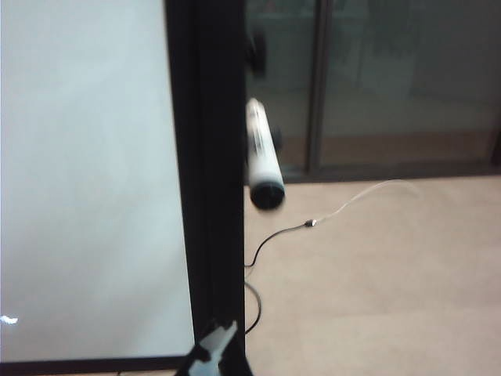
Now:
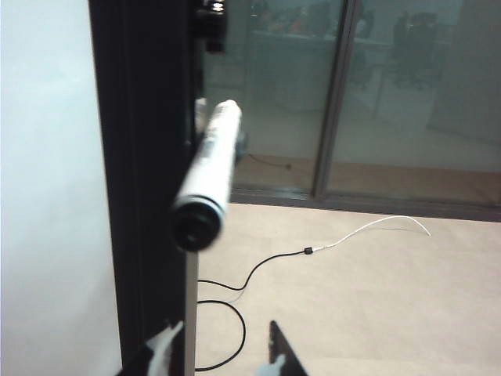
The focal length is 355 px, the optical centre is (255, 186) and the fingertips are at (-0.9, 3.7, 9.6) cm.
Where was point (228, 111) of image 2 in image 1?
[259, 111]
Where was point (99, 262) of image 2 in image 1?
[172, 241]
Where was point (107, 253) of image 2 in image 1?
[180, 232]
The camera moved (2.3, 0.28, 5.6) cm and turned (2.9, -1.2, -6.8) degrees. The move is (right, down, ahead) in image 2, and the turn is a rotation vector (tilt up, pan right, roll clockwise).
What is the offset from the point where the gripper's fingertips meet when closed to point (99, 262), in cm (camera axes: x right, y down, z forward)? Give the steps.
Same point in image 1: (172, 241)
Lens distortion: small
Without the rotation = (172, 241) rotated by (-2.9, 1.2, 6.8) degrees = (172, 249)
Shift in x = 172 - 99 = 73 px
Pixels from centre = 172 - 255 = -83 px
Depth = (focal length * move right - pixels from centre * move ahead) / shift = (355 * 2.3 - (-83) * 5.6) / 73 = (816.5 - (-464.8)) / 73 = 1281.3 / 73 = 17.6 cm
Right of the camera = (x - centre x) * depth / focal length = (99 - 255) * 17.6 / 355 = -7.7 cm
Down from the camera = (y - centre y) * depth / focal length = (262 - 186) * 17.6 / 355 = 3.8 cm
From the fingertips = (right, down, depth) - fingertips = (-7.7, 3.8, 17.6) - (-0.9, 3.7, 9.6) = (-6.8, 0.1, 8.0) cm
Would closing now pinch that exact spot? no
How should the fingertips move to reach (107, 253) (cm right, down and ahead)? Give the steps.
Same point in image 1: (180, 232)
Lens distortion: small
Without the rotation = (180, 232) rotated by (-2.9, 1.2, 6.8) degrees = (181, 241)
Shift in x = 181 - 107 = 74 px
Pixels from centre = 181 - 255 = -74 px
Depth = (focal length * move right - pixels from centre * move ahead) / shift = (355 * 2.3 - (-74) * 5.6) / 74 = (816.5 - (-414.4)) / 74 = 1230.9 / 74 = 16.6 cm
Right of the camera = (x - centre x) * depth / focal length = (107 - 255) * 16.6 / 355 = -6.9 cm
Down from the camera = (y - centre y) * depth / focal length = (253 - 186) * 16.6 / 355 = 3.1 cm
From the fingertips = (right, down, depth) - fingertips = (-6.9, 3.1, 16.6) - (-0.9, 3.7, 9.6) = (-6.0, -0.6, 7.0) cm
Would closing now pinch that exact spot? no
